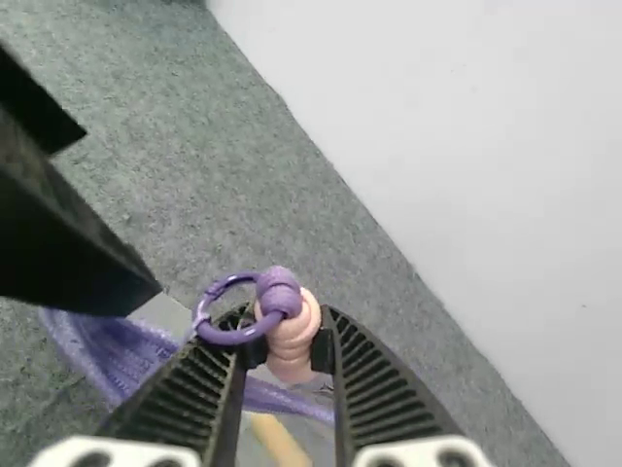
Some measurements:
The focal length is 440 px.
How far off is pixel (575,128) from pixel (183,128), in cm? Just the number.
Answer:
35.3
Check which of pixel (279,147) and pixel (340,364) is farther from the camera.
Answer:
pixel (279,147)
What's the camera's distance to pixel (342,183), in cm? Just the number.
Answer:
50.4
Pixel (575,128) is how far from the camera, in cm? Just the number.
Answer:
38.3
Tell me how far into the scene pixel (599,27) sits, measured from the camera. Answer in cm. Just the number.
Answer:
35.0
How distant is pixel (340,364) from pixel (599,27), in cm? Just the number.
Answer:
38.5
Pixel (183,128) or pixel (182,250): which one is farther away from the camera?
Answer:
pixel (183,128)
